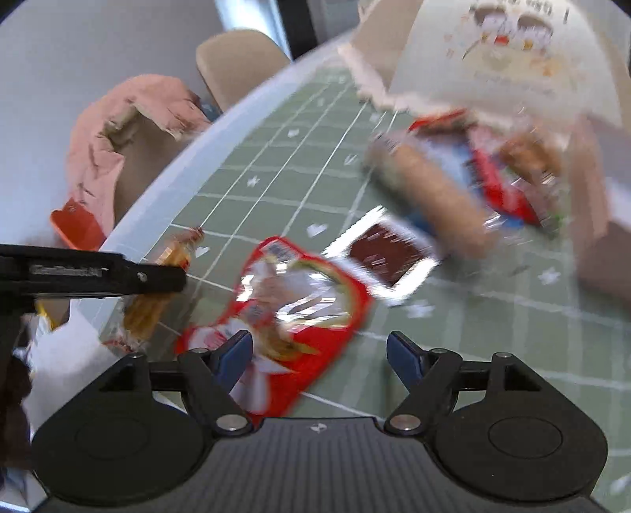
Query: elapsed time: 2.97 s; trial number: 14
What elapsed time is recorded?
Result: 2.97 s
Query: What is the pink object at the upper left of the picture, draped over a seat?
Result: A pink garment
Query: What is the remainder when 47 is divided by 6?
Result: 5
Query: Say the depth of the long tan biscuit roll at (429, 197).
Result: Approximately 19.9 centimetres.
Query: Which object, the packet at (159, 298) or pixel (239, 212), has more distance to the camera?
Result: Pixel (239, 212).
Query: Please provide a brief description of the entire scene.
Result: Several packaged food items lie on a table with a green covering, including a shiny red packet near the middle. Black gripper parts with blue accents occupy the lower edge, and another black device enters from the left. Chairs are visible in the background.
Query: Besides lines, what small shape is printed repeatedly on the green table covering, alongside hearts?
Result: Stars
Query: Checking: how far is the pink garment at (115, 126) from my camera right now?
Result: Approximately 64.5 centimetres.
